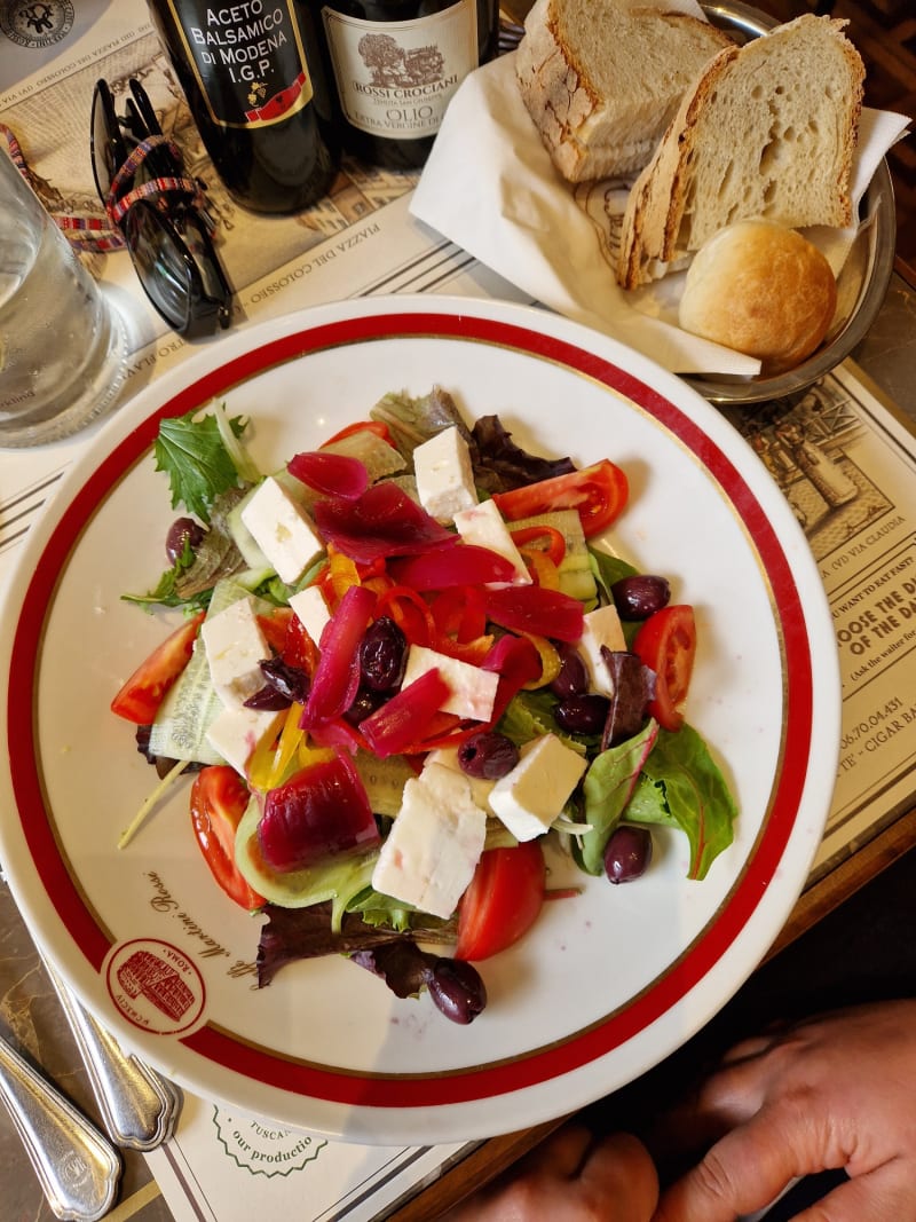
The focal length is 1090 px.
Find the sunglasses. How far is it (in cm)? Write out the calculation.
Position in the image: (158, 214)
Opposite edges: (102, 83), (208, 333)
Apparent span = √((208 - 102)² + (333 - 83)²) = 272 px
True span ≈ 11.4 cm
Depth = focal length × true span / apparent span = 1090 × 11.4 / 272 = 45.7 cm
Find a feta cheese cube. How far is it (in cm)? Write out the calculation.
Position in the image: (433, 843)
Opposite edges: (416, 907), (451, 770)
Apparent span = √((451 - 416)² + (907 - 770)²) = 141 px
True span ≈ 4.6 cm
Depth = focal length × true span / apparent span = 1090 × 4.6 / 141 = 35.6 cm
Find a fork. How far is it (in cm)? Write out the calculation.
Position in the image: (119, 1079)
Opposite edges: (38, 952), (160, 1143)
Apparent span = √((160 - 38)² + (1143 - 952)²) = 227 px
True span ≈ 8.2 cm
Depth = focal length × true span / apparent span = 1090 × 8.2 / 227 = 39.4 cm
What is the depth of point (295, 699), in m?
0.38
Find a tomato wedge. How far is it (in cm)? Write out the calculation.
Position in the image: (221, 827)
Opposite edges: (211, 765), (242, 907)
Apparent span = √((242 - 211)² + (907 - 765)²) = 145 px
True span ≈ 5.1 cm
Depth = focal length × true span / apparent span = 1090 × 5.1 / 145 = 38.3 cm
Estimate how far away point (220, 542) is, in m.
0.41
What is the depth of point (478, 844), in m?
0.36
